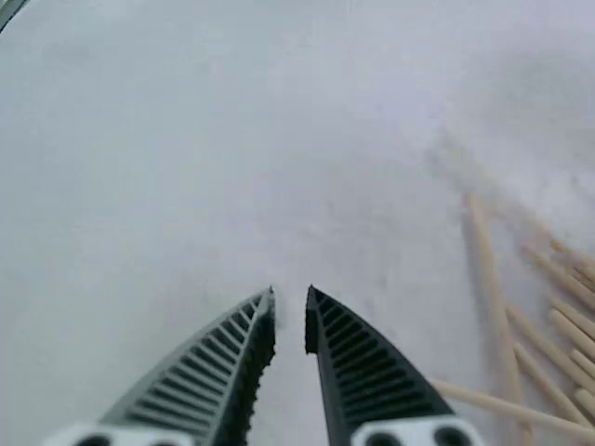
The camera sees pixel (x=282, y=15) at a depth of 311 millimetres.
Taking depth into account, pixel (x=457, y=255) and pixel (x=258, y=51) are 196 millimetres apart.
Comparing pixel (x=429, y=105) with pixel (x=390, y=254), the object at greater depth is pixel (x=429, y=105).
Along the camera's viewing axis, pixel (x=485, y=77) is 235 millimetres out.
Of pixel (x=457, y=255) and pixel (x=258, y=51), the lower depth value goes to pixel (x=457, y=255).
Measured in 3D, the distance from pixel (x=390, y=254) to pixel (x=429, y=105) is 93 millimetres.
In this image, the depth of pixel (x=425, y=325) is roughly 182 millimetres.
